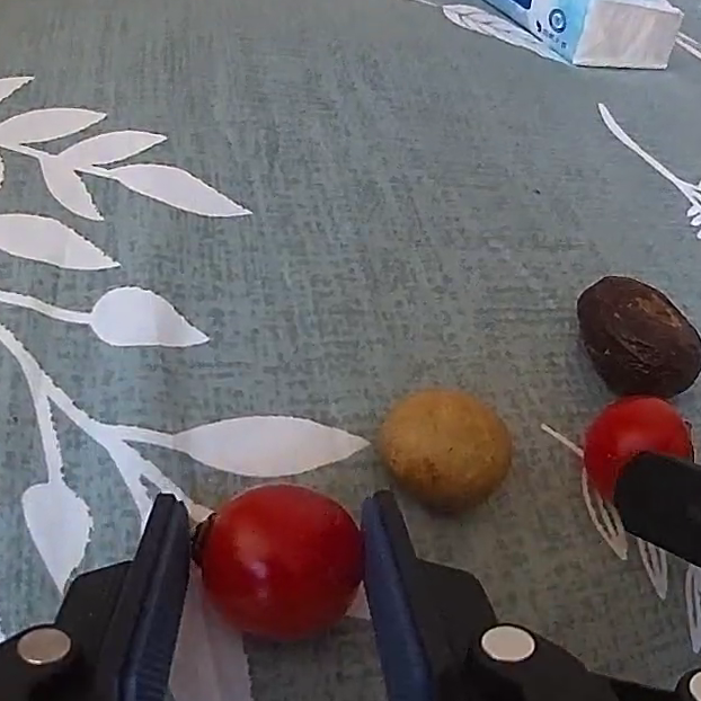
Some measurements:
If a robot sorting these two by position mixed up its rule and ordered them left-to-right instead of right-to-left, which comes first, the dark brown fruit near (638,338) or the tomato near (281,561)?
the tomato
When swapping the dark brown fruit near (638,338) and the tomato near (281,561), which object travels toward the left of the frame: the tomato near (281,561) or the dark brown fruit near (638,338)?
the dark brown fruit
